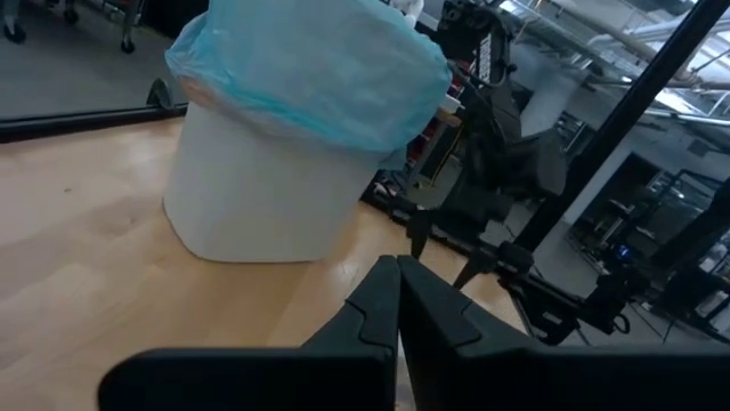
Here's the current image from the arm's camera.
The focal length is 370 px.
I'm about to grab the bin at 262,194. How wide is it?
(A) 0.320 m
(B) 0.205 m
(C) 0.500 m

(B) 0.205 m

